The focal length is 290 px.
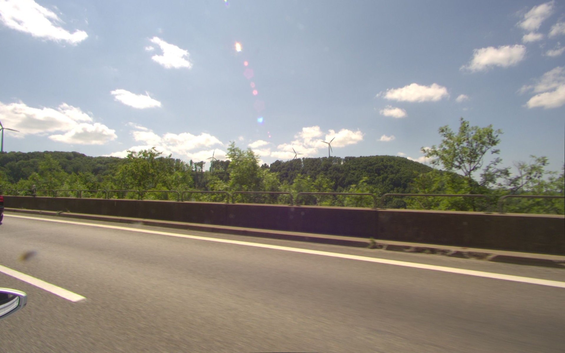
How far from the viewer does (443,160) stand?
19.6 meters

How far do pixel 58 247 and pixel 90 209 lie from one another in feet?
26.1

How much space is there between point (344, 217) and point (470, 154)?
15997 millimetres

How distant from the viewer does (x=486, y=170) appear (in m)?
18.4

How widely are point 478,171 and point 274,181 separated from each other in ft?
43.6

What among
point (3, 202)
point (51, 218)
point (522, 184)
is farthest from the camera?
point (522, 184)

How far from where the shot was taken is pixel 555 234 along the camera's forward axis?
571 centimetres

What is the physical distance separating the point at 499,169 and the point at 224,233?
17069 millimetres

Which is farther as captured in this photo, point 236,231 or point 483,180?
point 483,180

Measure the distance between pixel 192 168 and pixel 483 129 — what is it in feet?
65.9

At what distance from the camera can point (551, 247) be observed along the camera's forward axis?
571 centimetres

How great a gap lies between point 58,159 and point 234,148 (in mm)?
20953

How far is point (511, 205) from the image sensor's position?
14263 mm

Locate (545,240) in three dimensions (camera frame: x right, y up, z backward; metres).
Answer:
(5.23, -1.12, -5.76)

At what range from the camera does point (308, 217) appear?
833cm

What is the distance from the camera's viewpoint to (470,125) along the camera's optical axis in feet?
63.4

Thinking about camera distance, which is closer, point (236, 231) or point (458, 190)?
point (236, 231)

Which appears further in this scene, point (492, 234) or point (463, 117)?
point (463, 117)

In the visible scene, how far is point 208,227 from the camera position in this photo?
30.8 ft

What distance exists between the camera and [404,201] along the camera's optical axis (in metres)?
22.6

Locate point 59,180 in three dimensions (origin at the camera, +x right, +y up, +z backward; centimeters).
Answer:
(-2085, 11, -2690)

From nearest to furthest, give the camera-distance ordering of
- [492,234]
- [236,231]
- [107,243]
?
[492,234] → [107,243] → [236,231]

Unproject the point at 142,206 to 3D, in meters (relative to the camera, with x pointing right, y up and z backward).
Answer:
(-5.84, -0.97, -12.05)
